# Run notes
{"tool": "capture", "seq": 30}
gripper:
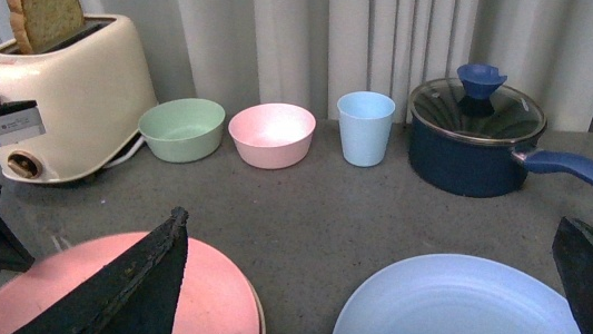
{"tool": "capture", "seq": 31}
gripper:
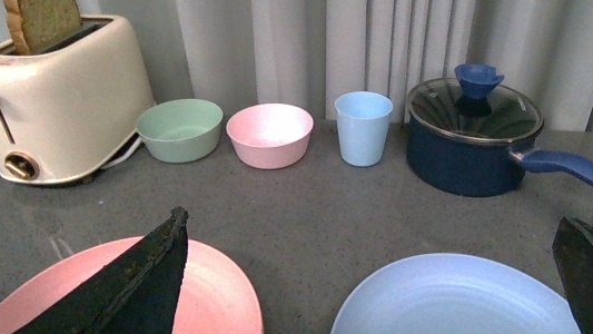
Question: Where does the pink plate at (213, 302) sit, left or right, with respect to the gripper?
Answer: left

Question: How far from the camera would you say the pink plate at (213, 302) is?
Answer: 39.1 centimetres

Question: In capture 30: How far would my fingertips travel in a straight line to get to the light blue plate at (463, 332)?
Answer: 33.5 centimetres

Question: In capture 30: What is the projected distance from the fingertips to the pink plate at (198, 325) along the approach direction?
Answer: 16.4 centimetres

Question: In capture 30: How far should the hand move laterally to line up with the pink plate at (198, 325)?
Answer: left: 12.1 centimetres

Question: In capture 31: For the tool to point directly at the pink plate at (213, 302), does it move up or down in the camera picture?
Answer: down

